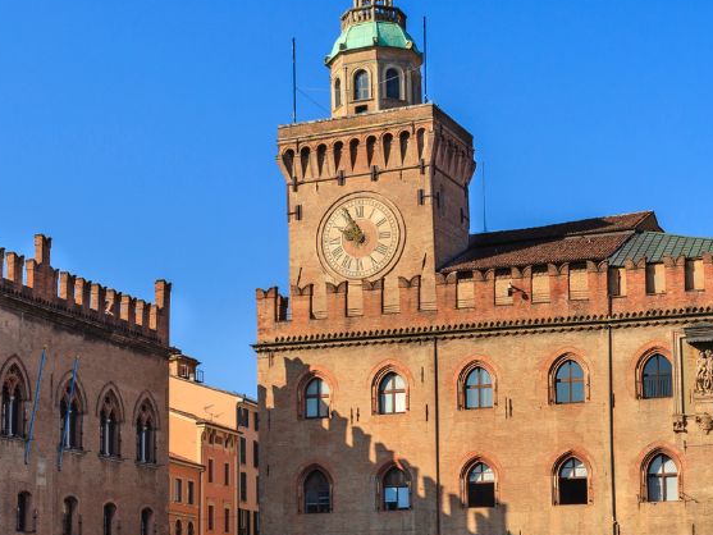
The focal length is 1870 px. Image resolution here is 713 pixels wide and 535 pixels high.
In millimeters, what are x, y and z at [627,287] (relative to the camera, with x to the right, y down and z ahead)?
(8035, 588, 55388)

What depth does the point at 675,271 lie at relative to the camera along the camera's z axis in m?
54.8

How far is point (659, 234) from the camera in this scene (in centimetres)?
6060

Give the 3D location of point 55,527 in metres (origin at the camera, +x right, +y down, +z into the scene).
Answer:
(-9.22, 7.99, 57.19)

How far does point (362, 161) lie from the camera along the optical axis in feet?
203

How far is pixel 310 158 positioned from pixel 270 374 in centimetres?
781

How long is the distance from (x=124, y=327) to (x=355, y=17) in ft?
43.9

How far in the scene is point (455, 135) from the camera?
63259 mm

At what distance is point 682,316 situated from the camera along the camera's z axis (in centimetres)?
5449

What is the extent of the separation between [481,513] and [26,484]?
1367 centimetres

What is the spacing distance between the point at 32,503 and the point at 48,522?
3.36 ft

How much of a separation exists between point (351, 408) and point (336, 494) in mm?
2708

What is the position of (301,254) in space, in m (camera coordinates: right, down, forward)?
(-1.84, -0.45, 62.52)

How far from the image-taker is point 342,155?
62254 mm

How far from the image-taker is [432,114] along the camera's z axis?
2402 inches

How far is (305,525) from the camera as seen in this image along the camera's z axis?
5813cm

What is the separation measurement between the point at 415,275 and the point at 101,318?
1049 centimetres

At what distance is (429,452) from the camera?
56.9 meters
